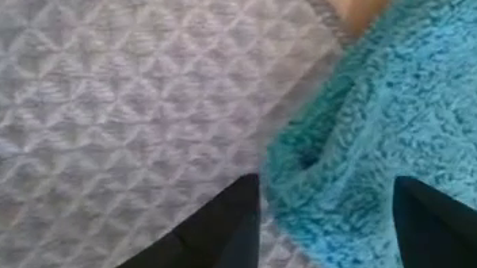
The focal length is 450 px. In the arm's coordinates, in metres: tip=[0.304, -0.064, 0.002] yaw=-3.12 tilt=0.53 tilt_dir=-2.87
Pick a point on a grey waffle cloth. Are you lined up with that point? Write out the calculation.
Grey waffle cloth: at (76, 90)
Going straight down, the gripper lands at: (316, 202)
Error right in the image: about -0.051 m
Error up in the image: about 0.031 m
Image right, in the arm's axes = (cos(yaw), sin(yaw)) = (cos(-3.12), sin(-3.12)) = (-1.000, -0.022)
Image up, in the arm's axes = (-sin(yaw), cos(yaw)) = (0.022, -1.000)
Move = error right * image right + error up * image up = -0.051 * (-1.000, -0.022) + 0.031 * (0.022, -1.000) = (0.052, -0.030) m
Target = tip + move = (0.304, -0.064) + (0.052, -0.030) = (0.356, -0.094) m
Distance to move = sqrt(0.052^2 + (-0.030)^2) = 0.060 m
Lined up (within 0.02 m)? 0.060 >= 0.02, so no
